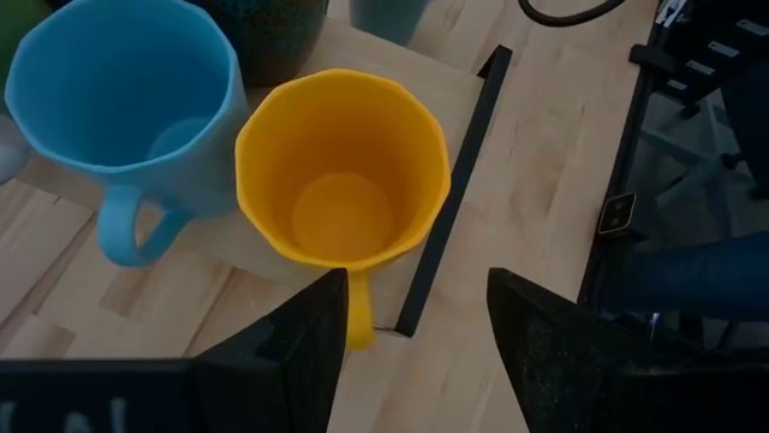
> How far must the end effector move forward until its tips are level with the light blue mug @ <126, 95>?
10.9cm.
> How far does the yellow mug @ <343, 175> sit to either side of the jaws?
Left 3.8cm.
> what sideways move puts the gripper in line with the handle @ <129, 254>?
Left 11.7cm.
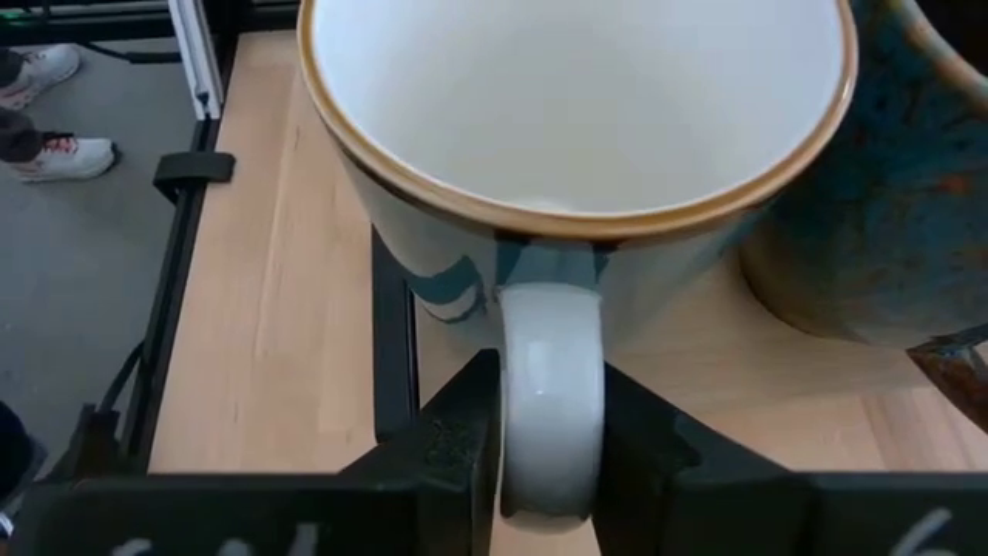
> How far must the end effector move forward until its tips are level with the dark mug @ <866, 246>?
2.2cm.
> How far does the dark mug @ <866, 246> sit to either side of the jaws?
Right 8.1cm.
